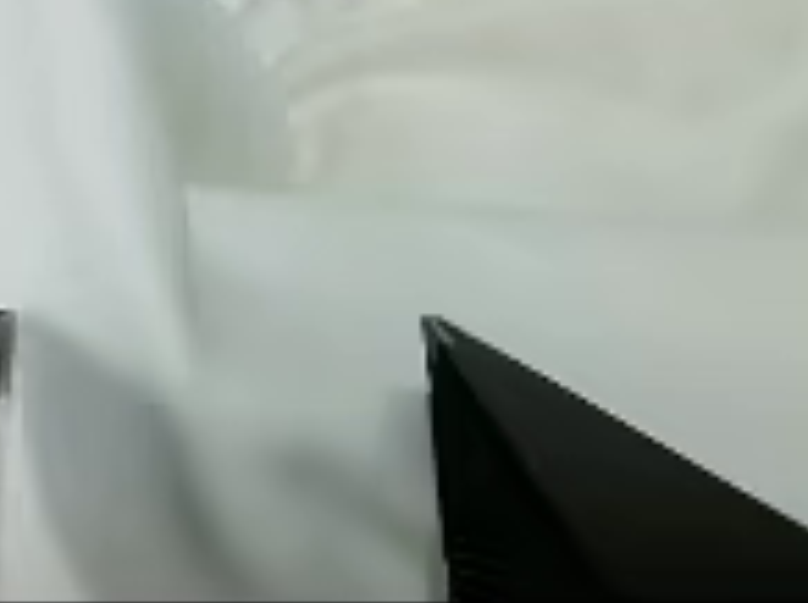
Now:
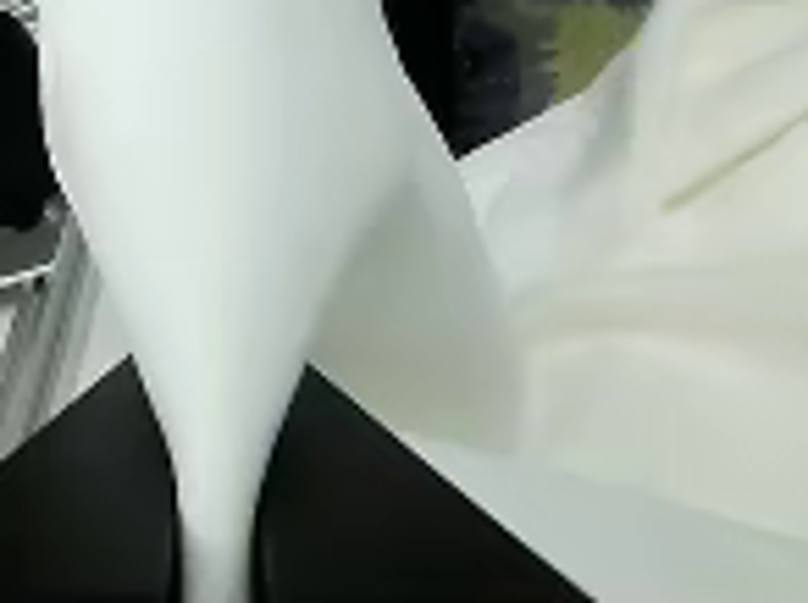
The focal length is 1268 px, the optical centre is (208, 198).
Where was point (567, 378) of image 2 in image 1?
[323, 124]
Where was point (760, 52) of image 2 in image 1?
out of view
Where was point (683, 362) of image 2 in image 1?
[413, 91]
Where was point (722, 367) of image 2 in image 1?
[443, 89]
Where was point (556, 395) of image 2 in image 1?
[316, 138]
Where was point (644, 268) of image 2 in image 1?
[375, 25]
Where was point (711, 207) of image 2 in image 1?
out of view
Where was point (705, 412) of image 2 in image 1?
[434, 125]
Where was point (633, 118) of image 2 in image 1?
out of view
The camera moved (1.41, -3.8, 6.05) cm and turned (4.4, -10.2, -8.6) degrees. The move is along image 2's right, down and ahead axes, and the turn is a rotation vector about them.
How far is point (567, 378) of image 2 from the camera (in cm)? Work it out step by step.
Match in image 1: (323, 124)
Lens distortion: small
Without the rotation = (323, 124) rotated by (-4.4, 10.2, 8.6) degrees = (559, 256)
Parallax in y = 256 - 378 = -122 px
Pixels from centre = 256 - 198 = 58 px
Depth = (focal length * move down - pixels from centre * move ahead) / parallax = (1268 * (-3.8) - 58 * 6.05) / (-122) = (-4818.4 - 350.9) / (-122) = -5169.3 / (-122) = 42.4 cm
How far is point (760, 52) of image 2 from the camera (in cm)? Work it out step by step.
Match in image 1: out of view, so can't triangulate
Depth by eye ≈ 49.8 cm
